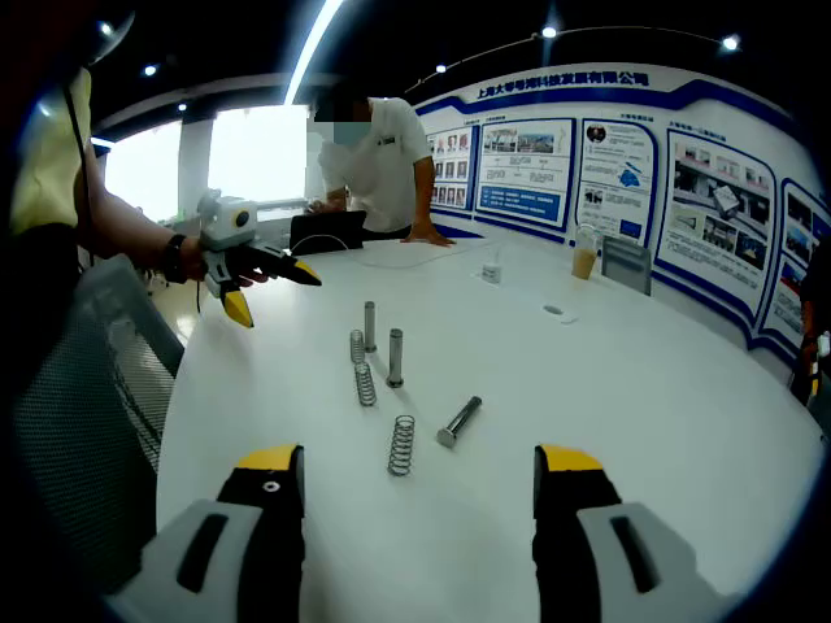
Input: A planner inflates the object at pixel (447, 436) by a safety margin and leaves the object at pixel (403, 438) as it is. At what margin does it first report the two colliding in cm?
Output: about 1.8 centimetres
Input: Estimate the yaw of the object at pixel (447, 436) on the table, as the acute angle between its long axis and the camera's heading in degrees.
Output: about 38°
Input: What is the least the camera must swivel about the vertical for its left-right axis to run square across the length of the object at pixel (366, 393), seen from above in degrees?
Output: about 18°
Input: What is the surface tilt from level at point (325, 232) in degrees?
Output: about 85°
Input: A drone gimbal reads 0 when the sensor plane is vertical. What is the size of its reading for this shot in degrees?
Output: about 25°
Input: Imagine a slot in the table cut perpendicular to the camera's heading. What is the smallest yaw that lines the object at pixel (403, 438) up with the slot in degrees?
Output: about 87°
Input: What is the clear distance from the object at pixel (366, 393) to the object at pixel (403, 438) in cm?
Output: about 2.9 centimetres
